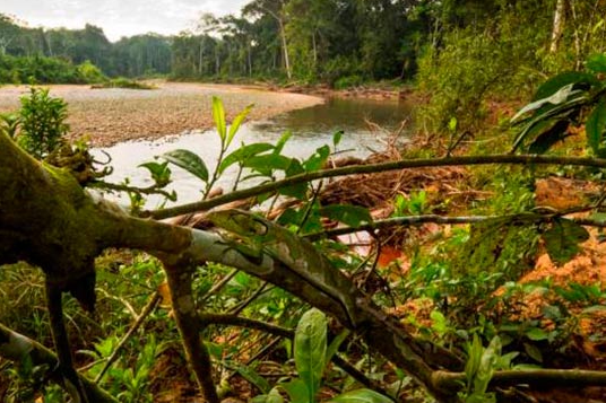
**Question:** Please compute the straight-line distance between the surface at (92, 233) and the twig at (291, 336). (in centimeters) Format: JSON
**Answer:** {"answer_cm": 47.0}

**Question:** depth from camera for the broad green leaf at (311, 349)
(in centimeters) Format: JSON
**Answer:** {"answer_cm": 115.2}

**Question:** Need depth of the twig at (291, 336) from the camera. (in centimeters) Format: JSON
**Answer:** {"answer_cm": 122.6}

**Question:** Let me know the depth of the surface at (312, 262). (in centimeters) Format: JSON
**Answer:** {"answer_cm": 118.9}

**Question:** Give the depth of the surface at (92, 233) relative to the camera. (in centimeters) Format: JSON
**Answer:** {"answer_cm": 114.7}

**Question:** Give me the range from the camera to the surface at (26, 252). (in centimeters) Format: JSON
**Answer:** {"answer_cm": 113.9}

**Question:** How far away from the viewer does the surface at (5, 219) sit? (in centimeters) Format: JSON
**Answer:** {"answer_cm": 113.1}

